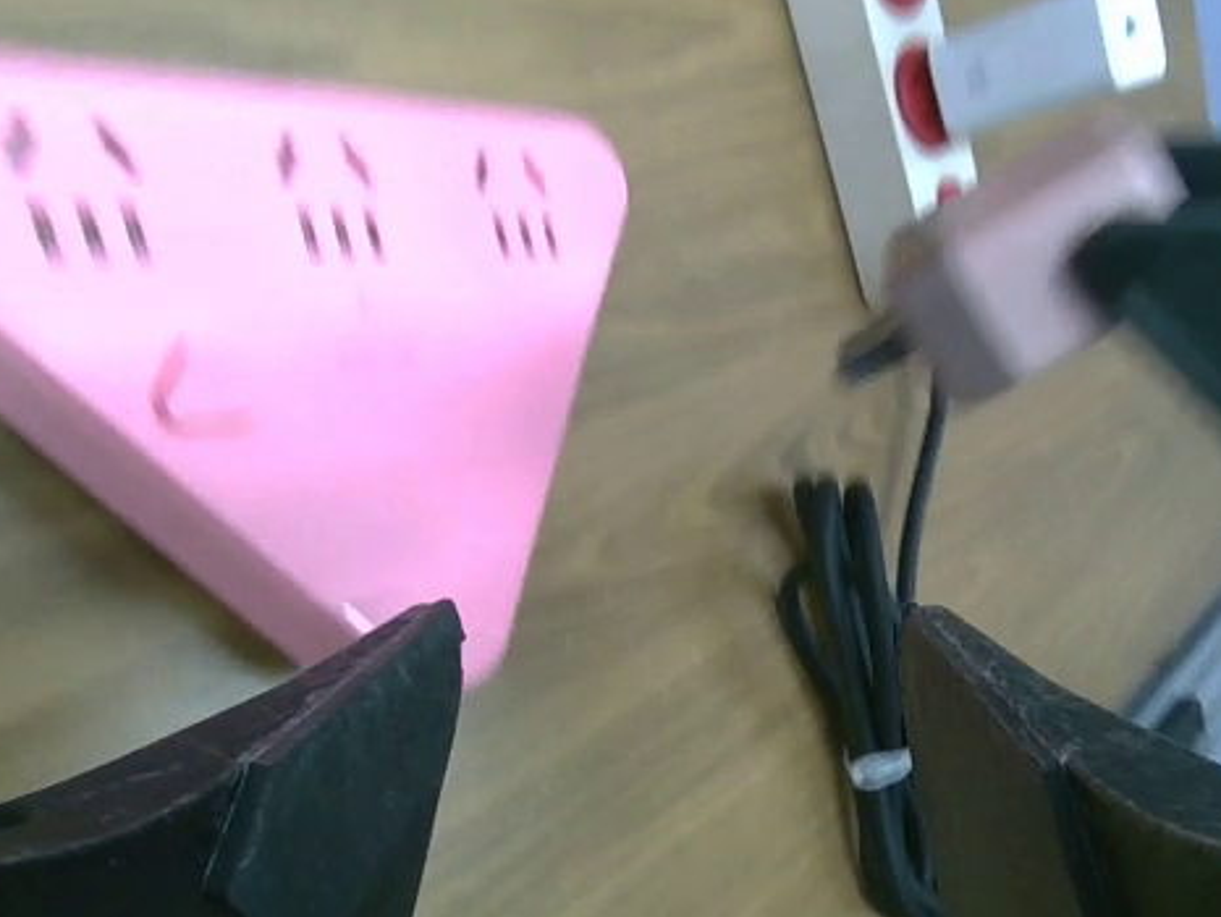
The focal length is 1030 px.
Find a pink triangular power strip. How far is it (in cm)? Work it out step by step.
Position in the image: (289, 315)
Edge pixels: (199, 578), (255, 81)
Size in pixels = sqrt((255 - 199)^2 + (578 - 81)^2) = 500 px
Physical size: about 8.9 cm
Depth = focal length * physical size / size in pixels = 1030 * 8.9 / 500 = 18.3 cm
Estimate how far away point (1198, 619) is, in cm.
59.0
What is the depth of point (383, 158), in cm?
19.6
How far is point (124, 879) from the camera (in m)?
0.066
